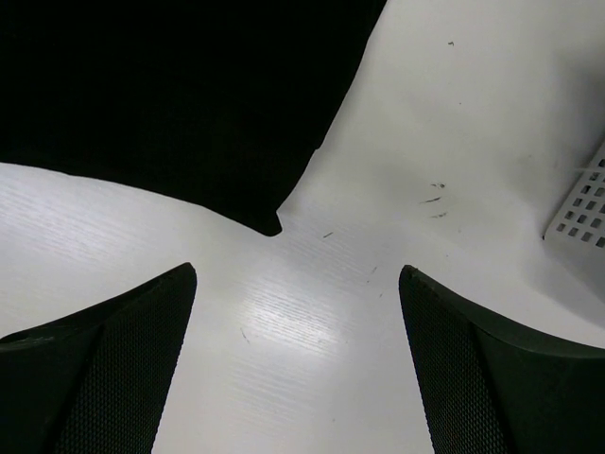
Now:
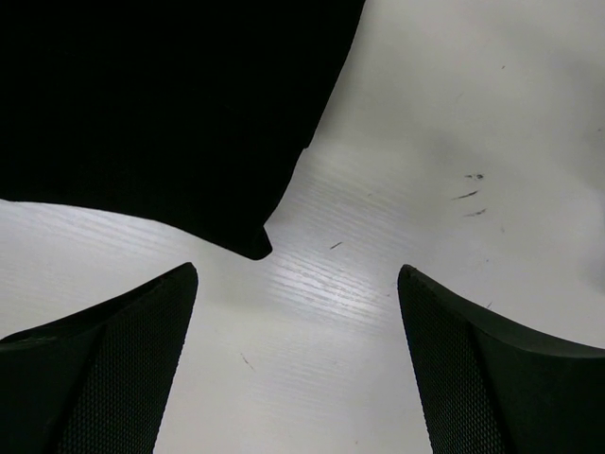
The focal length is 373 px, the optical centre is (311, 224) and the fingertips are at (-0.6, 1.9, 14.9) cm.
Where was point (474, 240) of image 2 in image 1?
[437, 238]
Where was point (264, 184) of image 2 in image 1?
[279, 175]
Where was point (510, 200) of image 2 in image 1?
[465, 206]
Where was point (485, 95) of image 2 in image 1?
[447, 123]
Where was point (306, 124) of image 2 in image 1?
[318, 129]
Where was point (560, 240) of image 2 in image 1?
[504, 242]
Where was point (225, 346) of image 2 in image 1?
[228, 319]
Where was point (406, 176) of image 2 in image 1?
[385, 181]
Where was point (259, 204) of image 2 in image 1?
[274, 190]
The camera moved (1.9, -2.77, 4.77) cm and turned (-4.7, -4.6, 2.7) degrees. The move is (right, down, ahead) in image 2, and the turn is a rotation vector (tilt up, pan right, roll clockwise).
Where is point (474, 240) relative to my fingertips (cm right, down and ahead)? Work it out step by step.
Match in image 1: (437, 238)
Lens distortion: small
Corrected for the turn = (437, 238) rotated by (4.7, 4.6, -2.7) degrees = (471, 200)
Parallax in y = 200 - 240 = -40 px
Pixels from centre = 200 - 224 = -24 px
Depth = (focal length · move down - pixels from centre · move ahead) / parallax = (373 · (-2.77) - (-24) · 4.77) / (-40) = (-1033.21 - (-114.48)) / (-40) = -918.73 / (-40) = 23.0 cm
Right of the camera = (x - centre x) · depth / focal length = (474 - 311) · 23.0 / 373 = 10.1 cm
Down from the camera = (y - centre y) · depth / focal length = (240 - 224) · 23.0 / 373 = 1.0 cm
From the fingertips = (right, down, depth) - fingertips = (10.1, 1.0, 23.0) - (-0.6, 1.9, 14.9) = (10.7, -0.9, 8.1) cm
Would the fingertips close on that exact spot? no
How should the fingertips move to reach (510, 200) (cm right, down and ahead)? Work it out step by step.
Match in image 1: (465, 206)
Lens distortion: small
Corrected for the turn = (465, 206) rotated by (4.7, 4.6, -2.7) degrees = (501, 166)
Parallax in y = 166 - 200 = -34 px
Pixels from centre = 166 - 224 = -58 px
Depth = (focal length · move down - pixels from centre · move ahead) / parallax = (373 · (-2.77) - (-58) · 4.77) / (-34) = (-1033.21 - (-276.66)) / (-34) = -756.55 / (-34) = 22.3 cm
Right of the camera ≈ 12.1 cm
Down from the camera ≈ -1.5 cm
From the fingertips = (right, down, depth) - fingertips = (12.1, -1.5, 22.3) - (-0.6, 1.9, 14.9) = (12.7, -3.4, 7.4) cm
Would the fingertips close on that exact spot? no
